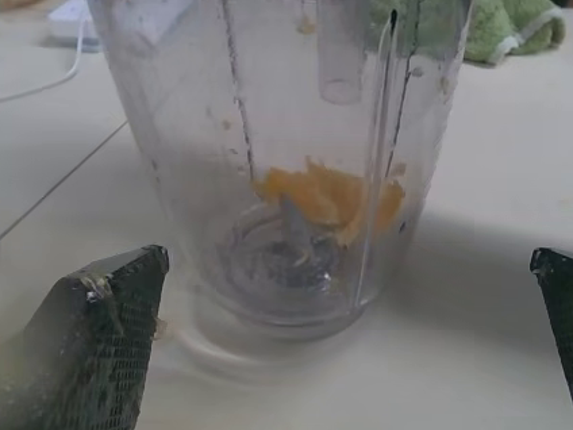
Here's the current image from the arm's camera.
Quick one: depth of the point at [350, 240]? 19.3 centimetres.
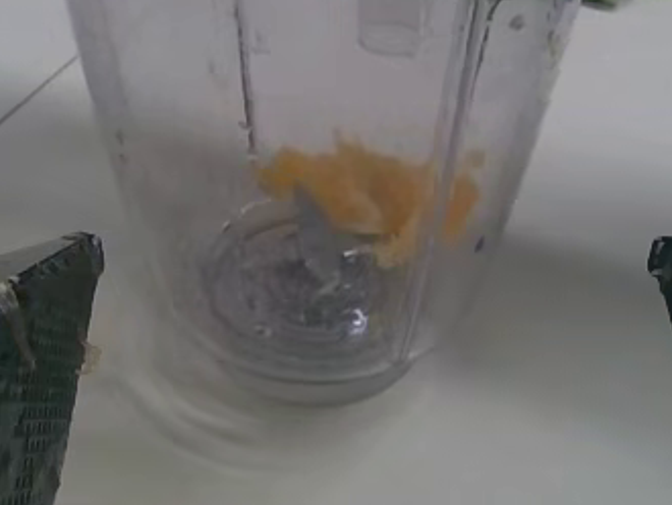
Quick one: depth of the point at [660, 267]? 10.2 centimetres.
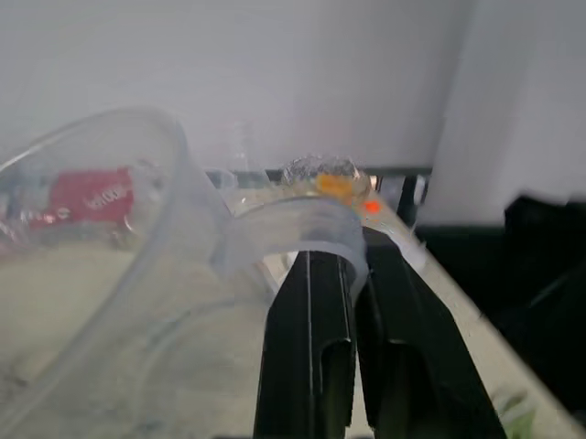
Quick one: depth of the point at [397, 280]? 6.8 centimetres.
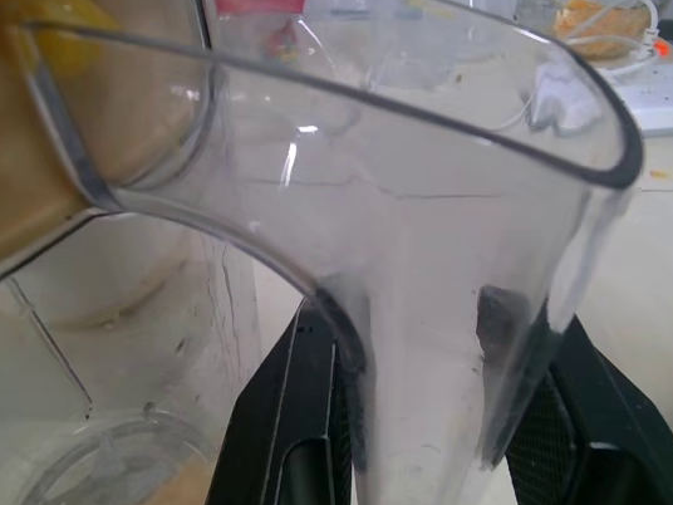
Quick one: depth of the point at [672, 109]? 42.2 centimetres.
